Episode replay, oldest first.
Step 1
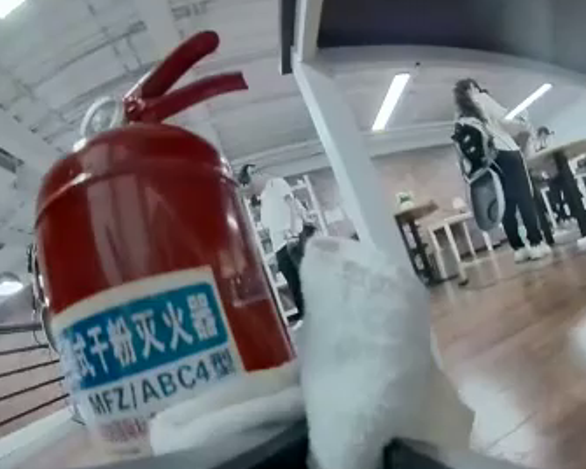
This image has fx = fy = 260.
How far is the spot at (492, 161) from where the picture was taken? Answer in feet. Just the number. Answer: 5.0
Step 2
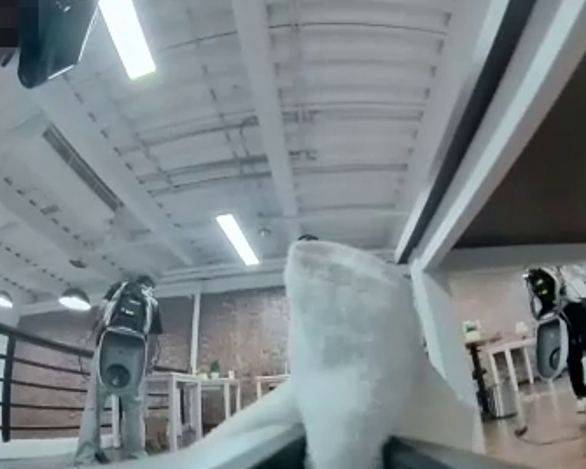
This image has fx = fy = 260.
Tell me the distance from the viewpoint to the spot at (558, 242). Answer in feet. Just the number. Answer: 1.3
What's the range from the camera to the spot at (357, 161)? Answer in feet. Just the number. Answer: 10.2
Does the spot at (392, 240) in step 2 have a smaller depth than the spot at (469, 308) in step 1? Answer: No
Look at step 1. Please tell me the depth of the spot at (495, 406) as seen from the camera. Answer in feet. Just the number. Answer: 0.9
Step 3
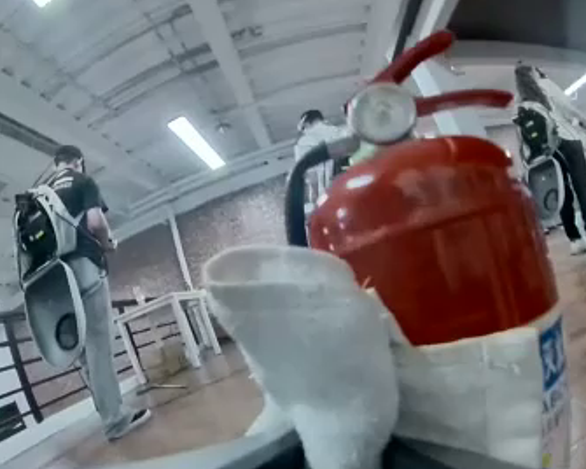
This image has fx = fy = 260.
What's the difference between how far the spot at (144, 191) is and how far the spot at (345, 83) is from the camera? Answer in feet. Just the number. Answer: 2.8
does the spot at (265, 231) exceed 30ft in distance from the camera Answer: No
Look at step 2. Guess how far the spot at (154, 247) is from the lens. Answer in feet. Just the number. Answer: 14.2
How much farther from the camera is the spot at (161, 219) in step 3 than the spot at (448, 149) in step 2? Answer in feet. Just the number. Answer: 14.2
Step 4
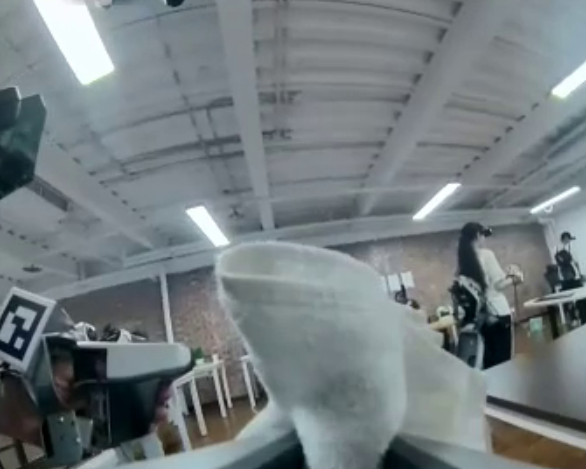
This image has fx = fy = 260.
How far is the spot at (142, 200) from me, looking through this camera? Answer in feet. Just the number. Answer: 11.1
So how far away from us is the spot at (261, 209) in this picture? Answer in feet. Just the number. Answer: 11.6
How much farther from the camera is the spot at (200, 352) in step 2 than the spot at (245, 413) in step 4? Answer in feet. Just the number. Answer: 3.7
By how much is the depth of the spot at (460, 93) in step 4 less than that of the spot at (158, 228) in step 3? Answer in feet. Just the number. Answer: 7.5
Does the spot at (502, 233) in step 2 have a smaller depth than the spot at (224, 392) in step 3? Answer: Yes
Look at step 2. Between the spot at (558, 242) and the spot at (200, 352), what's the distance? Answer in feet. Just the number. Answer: 15.4
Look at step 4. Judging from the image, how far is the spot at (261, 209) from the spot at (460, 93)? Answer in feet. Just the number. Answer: 8.7
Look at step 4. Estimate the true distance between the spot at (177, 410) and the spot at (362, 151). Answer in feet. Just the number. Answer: 11.8
